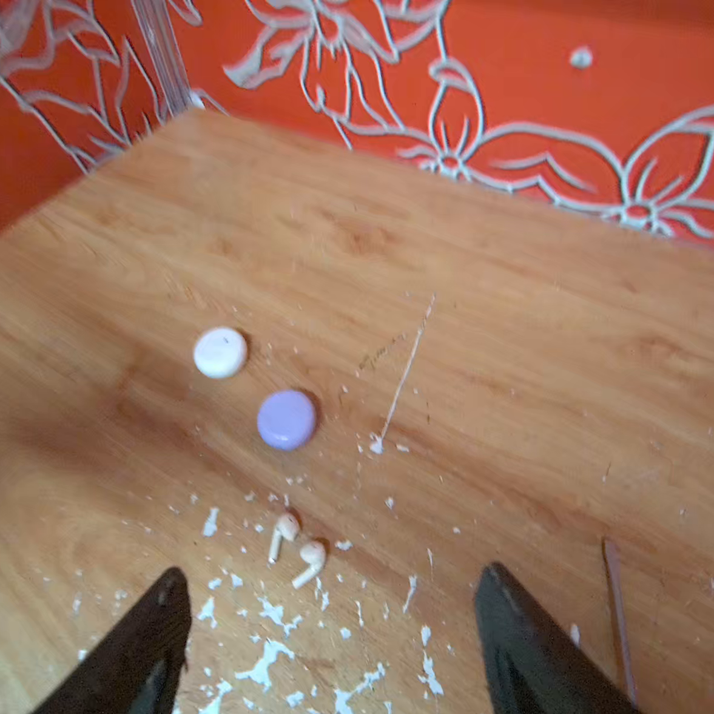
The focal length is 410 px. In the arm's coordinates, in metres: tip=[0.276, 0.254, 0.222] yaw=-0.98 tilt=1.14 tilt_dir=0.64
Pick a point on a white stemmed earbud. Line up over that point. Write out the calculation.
White stemmed earbud: pixel (286, 529)
Where the gripper would land: (364, 654)
Offset right in the picture ≈ -0.052 m
Offset up in the picture ≈ 0.070 m
Picture right, in the arm's axes = (cos(yaw), sin(yaw)) = (cos(-0.98), sin(-0.98)) = (0.557, -0.830)
Picture up, in the arm's axes = (-sin(yaw), cos(yaw)) = (0.830, 0.557)
Move = offset right × picture right + offset up × picture up = -0.052 × (0.557, -0.830) + 0.070 × (0.830, 0.557) = (0.029, 0.082) m
New position = tip + move = (0.276, 0.254) + (0.029, 0.082) = (0.305, 0.336) m
Length of the move = √(0.029² + 0.082²) = 0.087 m
Lined up to begin with (within 0.02 m)? 0.087 ≥ 0.02, so no
